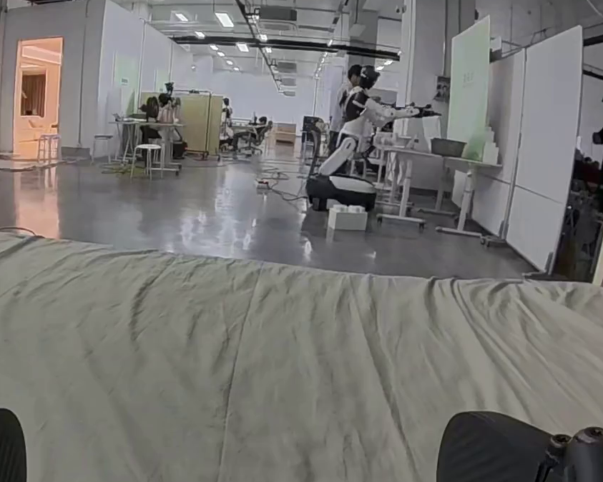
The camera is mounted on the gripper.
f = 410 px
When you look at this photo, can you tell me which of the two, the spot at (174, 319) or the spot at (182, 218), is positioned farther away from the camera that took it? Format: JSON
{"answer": "spot at (182, 218)"}

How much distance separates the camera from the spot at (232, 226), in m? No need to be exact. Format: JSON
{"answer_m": 3.4}

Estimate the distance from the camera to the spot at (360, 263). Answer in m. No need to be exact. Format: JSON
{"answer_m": 2.8}

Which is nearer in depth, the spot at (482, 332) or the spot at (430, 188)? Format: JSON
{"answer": "spot at (482, 332)"}

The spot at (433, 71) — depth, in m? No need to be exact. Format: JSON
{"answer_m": 5.5}

